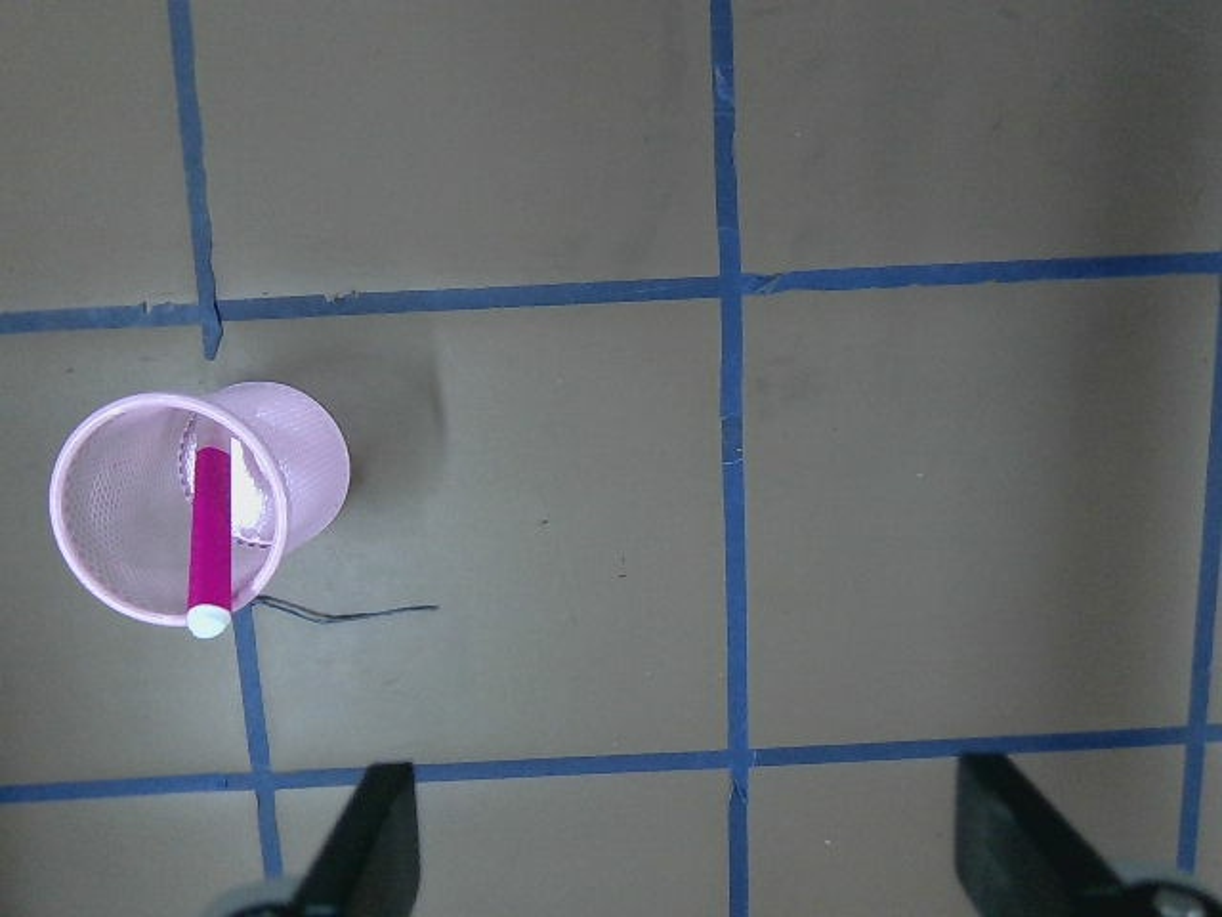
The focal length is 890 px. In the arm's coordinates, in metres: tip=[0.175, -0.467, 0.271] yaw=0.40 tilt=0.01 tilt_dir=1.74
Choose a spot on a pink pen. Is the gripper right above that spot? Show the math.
Pink pen: at (210, 587)
Where the gripper would land: (639, 517)
Gap right in the image ≈ -0.163 m
Gap up in the image ≈ -0.004 m
Image right, in the arm's axes = (cos(yaw), sin(yaw)) = (cos(0.40), sin(0.40)) = (0.921, 0.389)
Image up, in the arm's axes = (-sin(yaw), cos(yaw)) = (-0.389, 0.921)
Move = gap right * image right + gap up * image up = -0.163 * (0.921, 0.389) + (-0.004) * (-0.389, 0.921) = (-0.149, -0.067) m
Goal = tip + move = (0.175, -0.467) + (-0.149, -0.067) = (0.026, -0.534) m
Length of the move = sqrt((-0.149)^2 + (-0.067)^2) = 0.163 m
Lined up (within 0.02 m)? 0.163 >= 0.02, so no
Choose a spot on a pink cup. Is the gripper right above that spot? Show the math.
Pink cup: at (125, 467)
Where the gripper would land: (639, 517)
Gap right in the image ≈ -0.212 m
Gap up in the image ≈ 0.040 m
Image right, in the arm's axes = (cos(yaw), sin(yaw)) = (cos(0.40), sin(0.40)) = (0.921, 0.389)
Image up, in the arm's axes = (-sin(yaw), cos(yaw)) = (-0.389, 0.921)
Move = gap right * image right + gap up * image up = -0.212 * (0.921, 0.389) + 0.040 * (-0.389, 0.921) = (-0.211, -0.046) m
Goal = tip + move = (0.175, -0.467) + (-0.211, -0.046) = (-0.036, -0.513) m
Length of the move = sqrt((-0.211)^2 + (-0.046)^2) = 0.216 m
Lined up (within 0.02 m)? 0.216 >= 0.02, so no
